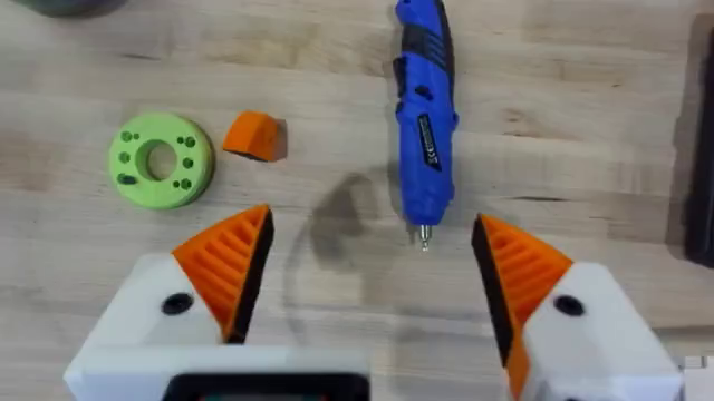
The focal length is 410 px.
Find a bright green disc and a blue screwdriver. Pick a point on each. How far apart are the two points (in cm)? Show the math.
Bright green disc: at (152, 129), depth ≈ 36.8 cm
Blue screwdriver: at (427, 117), depth ≈ 34.8 cm
Offset across the image ≈ 24.5 cm
Depth offset = 36.8 - 34.8 = 2.0 cm
Straight-line distance = √(offset across the image² + depth offset²) = √(24.5² + 2.0²) = 24.6 cm
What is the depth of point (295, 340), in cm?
38.9
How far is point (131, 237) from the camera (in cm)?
38.8
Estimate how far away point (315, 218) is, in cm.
38.9
